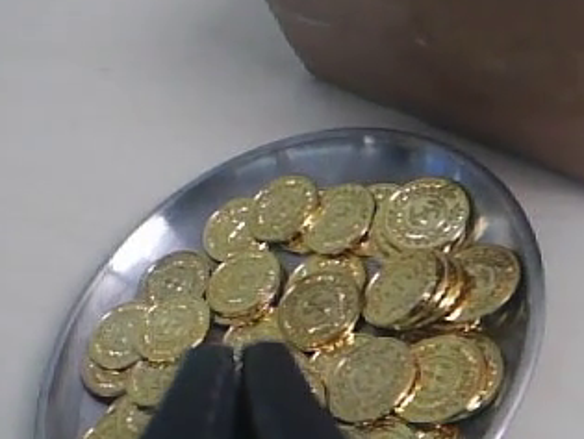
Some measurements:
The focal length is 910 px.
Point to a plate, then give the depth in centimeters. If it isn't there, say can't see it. (349, 141), 41 cm
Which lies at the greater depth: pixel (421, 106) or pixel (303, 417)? pixel (421, 106)
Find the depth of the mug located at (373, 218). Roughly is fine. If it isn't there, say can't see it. can't see it
